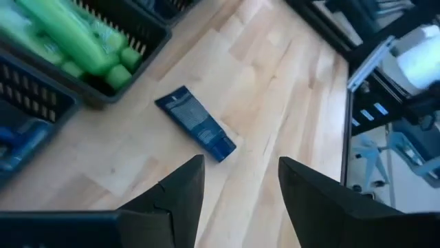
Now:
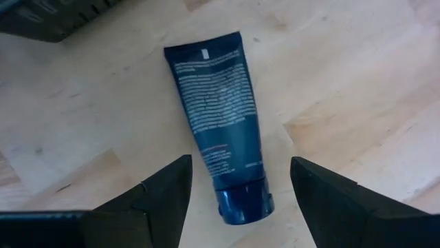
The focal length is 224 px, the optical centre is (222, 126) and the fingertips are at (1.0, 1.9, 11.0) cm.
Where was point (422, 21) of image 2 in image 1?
[244, 64]
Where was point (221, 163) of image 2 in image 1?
[208, 135]
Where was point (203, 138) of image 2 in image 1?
[195, 129]
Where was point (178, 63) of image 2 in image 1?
[166, 104]
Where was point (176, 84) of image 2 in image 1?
[169, 114]
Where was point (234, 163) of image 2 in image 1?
[214, 133]
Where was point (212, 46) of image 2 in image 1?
[175, 94]
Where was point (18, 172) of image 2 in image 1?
[106, 187]
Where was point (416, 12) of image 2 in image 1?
[241, 61]
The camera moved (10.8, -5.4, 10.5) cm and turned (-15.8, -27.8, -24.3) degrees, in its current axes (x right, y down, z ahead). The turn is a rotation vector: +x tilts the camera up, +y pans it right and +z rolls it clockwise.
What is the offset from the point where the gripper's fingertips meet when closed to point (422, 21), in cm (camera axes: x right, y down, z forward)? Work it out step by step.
In image 1: (244, 64)
Lens distortion: small, but the point shifts too little to triangulate reliably
Depth ≈ 15.3 cm
Right of the camera ≈ 13.9 cm
Down from the camera ≈ -7.3 cm
From the fingertips = (right, down, depth) - fingertips = (13.9, -7.3, 15.3) - (1.0, 1.9, 11.0) = (12.9, -9.2, 4.3) cm
Would closing now pinch that exact spot? no
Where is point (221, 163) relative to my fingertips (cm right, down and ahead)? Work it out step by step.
In image 1: (208, 135)
Lens distortion: small
Without the rotation = (208, 135) rotated by (15.8, 27.8, 24.3) degrees = (333, 89)
Disparity in x = 333 - 221 = 112 px
Pixels from centre = 333 - 222 = 111 px
Depth = (focal length × move right - pixels from centre × move ahead) / disparity = (224 × 10.8 - 111 × 10.5) / 112 = (2419.2 - 1165.5) / 112 = 1253.7 / 112 = 11.2 cm
Right of the camera = (x - centre x) × depth / focal length = (221 - 222) × 11.2 / 224 = 0.0 cm
Down from the camera = (y - centre y) × depth / focal length = (163 - 126) × 11.2 / 224 = 1.8 cm
From the fingertips = (right, down, depth) - fingertips = (0.0, 1.8, 11.2) - (1.0, 1.9, 11.0) = (-1.0, -0.1, 0.2) cm
Would closing now pinch that exact spot? yes
